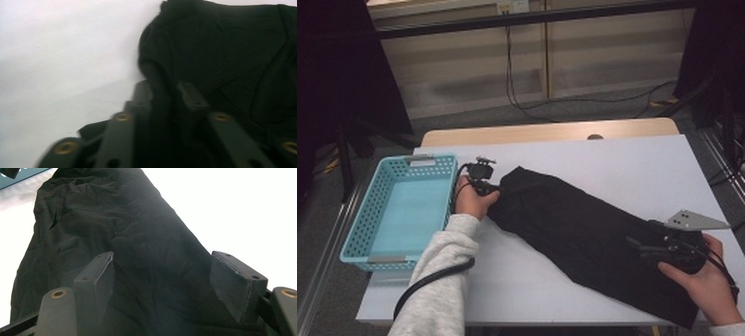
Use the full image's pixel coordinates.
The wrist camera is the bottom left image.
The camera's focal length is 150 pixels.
<question>What is the range offset of the cloth @ [104, 210] behind the surface at [113, 316] (millimeters)? Roughly is fine.</question>
<answer>105 mm.</answer>
<question>What is the range offset of the surface at [141, 227] behind the surface at [206, 267] (millimeters)? Roughly is fine.</question>
<answer>43 mm.</answer>
<question>What is the range offset of the surface at [35, 218] behind the surface at [35, 259] (millimeters)? Roughly is fine.</question>
<answer>58 mm.</answer>
<question>distance from camera to the surface at [139, 251] (millimeters)? Roughly is fine.</question>
<answer>181 mm.</answer>
<question>What depth would a depth sensor at the camera report for the surface at [172, 256] (millimeters)? Roughly is fine.</question>
<answer>175 mm.</answer>
<question>I want to know how far the surface at [206, 267] is from the cloth @ [104, 210]. Answer in millimeters. Roughly is fine.</question>
<answer>170 mm.</answer>
<question>Tell me the distance between the surface at [172, 256] and the surface at [139, 251]. Answer in millimeters. Roughly is fine.</question>
<answer>39 mm.</answer>
